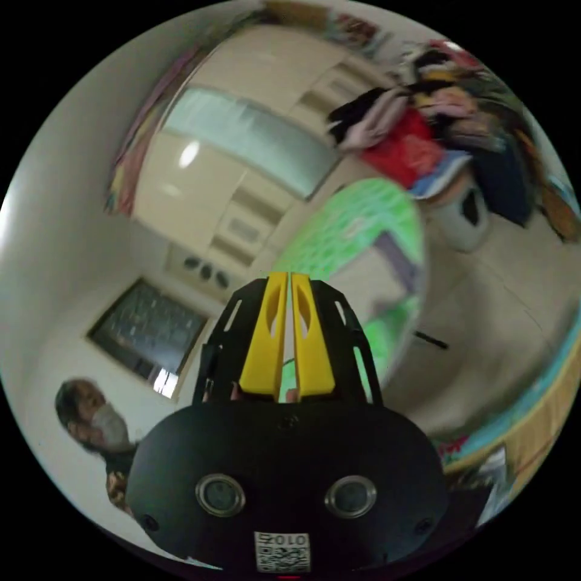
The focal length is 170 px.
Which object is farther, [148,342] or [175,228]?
[148,342]

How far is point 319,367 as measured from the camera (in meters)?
0.07

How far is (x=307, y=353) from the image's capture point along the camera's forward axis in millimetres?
71

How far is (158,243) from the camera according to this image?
183.0 cm

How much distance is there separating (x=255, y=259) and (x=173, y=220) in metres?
0.80

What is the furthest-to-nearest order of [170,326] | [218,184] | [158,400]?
[170,326] > [158,400] > [218,184]

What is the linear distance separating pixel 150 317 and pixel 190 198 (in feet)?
5.98

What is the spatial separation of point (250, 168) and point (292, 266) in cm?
79.2

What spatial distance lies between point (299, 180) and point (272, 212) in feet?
0.95

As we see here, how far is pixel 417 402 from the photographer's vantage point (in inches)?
23.11

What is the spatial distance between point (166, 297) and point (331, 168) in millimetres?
2718

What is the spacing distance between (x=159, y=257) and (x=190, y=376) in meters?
1.71

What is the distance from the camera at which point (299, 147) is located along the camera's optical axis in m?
0.80

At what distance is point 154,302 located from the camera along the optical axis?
2.04m

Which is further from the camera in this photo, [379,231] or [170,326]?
[170,326]

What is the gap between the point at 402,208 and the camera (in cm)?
22.8

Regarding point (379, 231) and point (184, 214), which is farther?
point (184, 214)

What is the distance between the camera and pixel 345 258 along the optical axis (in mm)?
323

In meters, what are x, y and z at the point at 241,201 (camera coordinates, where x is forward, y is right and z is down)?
(1.054, -0.358, -0.663)

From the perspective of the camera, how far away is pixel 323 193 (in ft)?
3.20

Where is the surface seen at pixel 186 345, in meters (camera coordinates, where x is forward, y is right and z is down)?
(2.019, -1.456, 0.674)

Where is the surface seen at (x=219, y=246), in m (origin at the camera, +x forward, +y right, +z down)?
(1.300, -0.606, -0.418)

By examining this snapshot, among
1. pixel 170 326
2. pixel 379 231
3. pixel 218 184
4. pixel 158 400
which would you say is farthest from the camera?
pixel 170 326
